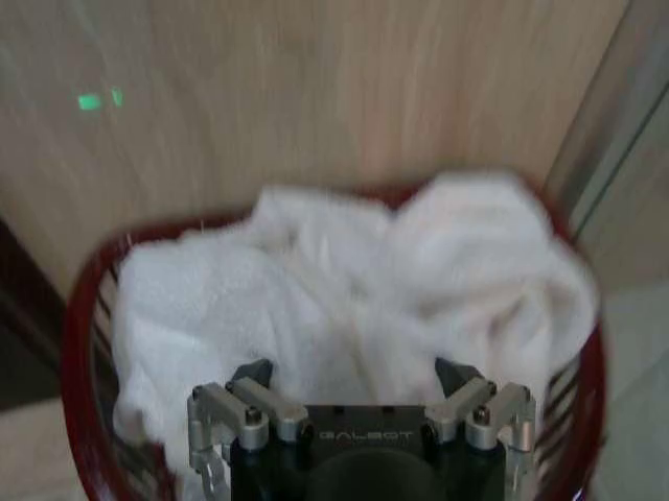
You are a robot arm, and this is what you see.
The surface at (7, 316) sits 28 cm from the camera.
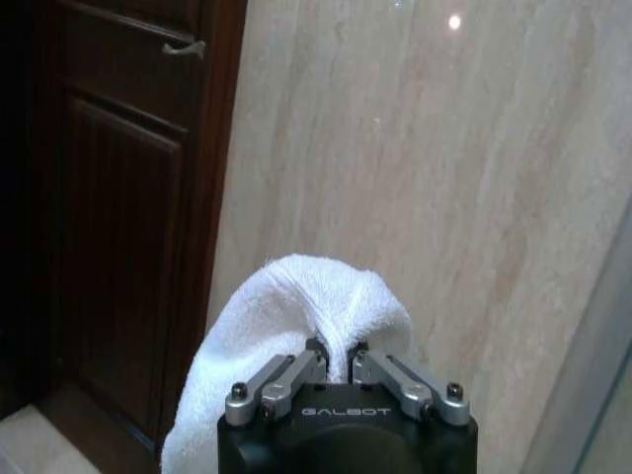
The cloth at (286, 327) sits 23 cm from the camera.
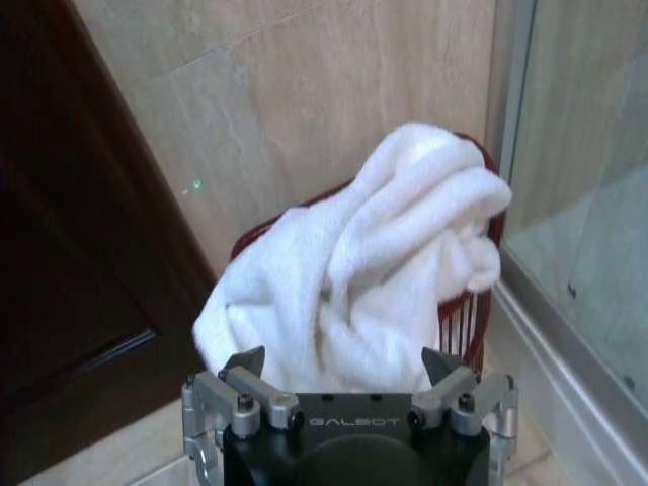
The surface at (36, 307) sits 61 cm from the camera.
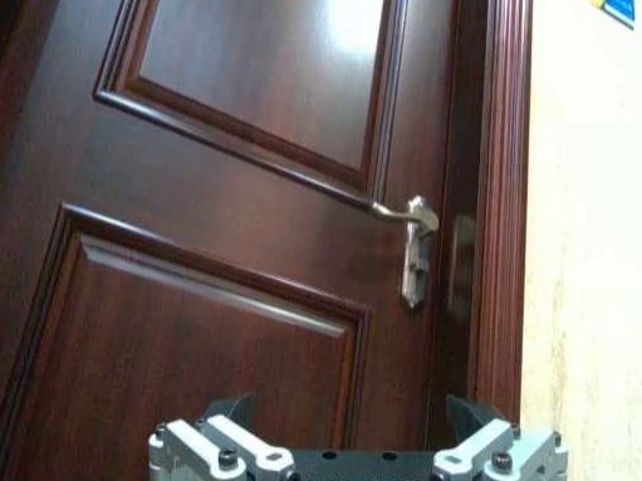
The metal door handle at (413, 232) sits 70 cm from the camera.
